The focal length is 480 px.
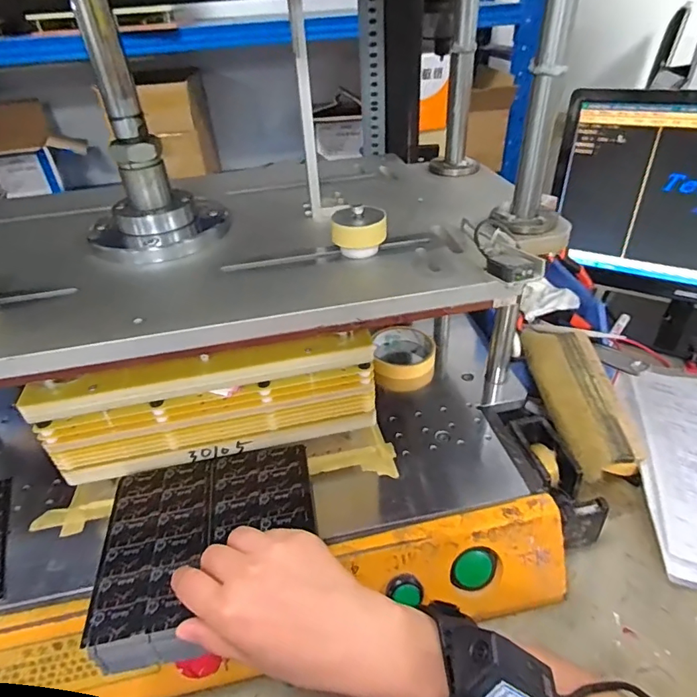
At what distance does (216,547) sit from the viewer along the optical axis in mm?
313

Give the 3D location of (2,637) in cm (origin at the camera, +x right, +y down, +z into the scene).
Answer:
(-27.0, 22.5, 37.2)

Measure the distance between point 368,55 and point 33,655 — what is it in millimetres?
754

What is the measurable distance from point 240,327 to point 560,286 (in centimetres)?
51.5

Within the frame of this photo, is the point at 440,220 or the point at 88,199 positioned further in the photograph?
the point at 88,199

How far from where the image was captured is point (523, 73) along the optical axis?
1480mm

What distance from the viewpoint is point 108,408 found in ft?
1.31

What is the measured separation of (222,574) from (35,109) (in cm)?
175.9

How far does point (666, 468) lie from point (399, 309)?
39.1 cm

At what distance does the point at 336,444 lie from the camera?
19.63 inches

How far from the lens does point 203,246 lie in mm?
456

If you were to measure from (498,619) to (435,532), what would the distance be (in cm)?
10.8

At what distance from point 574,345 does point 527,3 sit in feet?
4.40

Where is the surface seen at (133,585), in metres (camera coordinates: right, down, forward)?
(-0.158, 0.174, 0.351)

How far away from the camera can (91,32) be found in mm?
371

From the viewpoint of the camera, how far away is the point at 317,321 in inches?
14.12

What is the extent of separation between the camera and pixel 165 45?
130.1 centimetres

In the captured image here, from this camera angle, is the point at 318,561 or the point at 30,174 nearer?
the point at 318,561

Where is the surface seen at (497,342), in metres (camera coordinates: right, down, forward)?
(0.167, -0.007, 0.535)

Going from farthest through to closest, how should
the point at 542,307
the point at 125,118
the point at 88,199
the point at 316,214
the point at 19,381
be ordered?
1. the point at 542,307
2. the point at 88,199
3. the point at 316,214
4. the point at 125,118
5. the point at 19,381

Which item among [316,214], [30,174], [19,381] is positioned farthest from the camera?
[30,174]

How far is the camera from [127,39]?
1231 mm

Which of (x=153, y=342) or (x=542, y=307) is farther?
(x=542, y=307)
